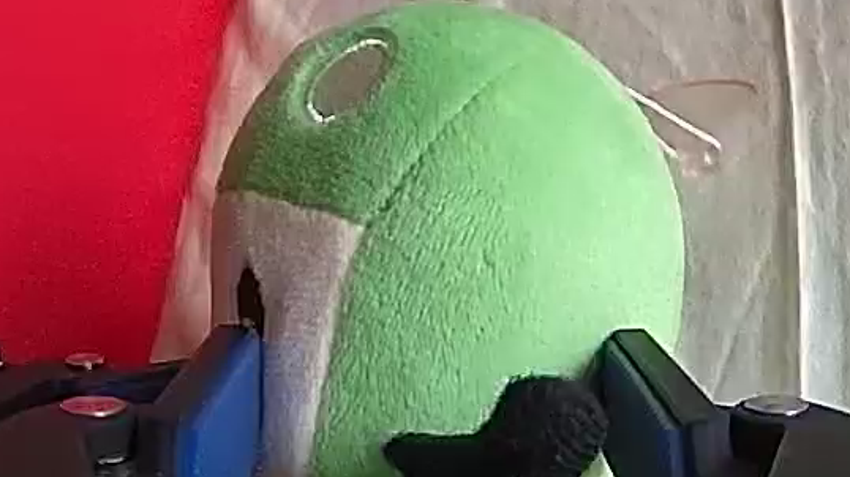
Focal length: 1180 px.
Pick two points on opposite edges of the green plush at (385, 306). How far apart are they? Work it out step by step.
Physical size ≈ 5.8 cm
Edges: (214, 309), (680, 301)
Size in pixels = √((680 - 214)² + (309 - 301)²) = 466 px
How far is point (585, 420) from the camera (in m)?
0.13
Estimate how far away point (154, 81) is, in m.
0.35
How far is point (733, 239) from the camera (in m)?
0.23
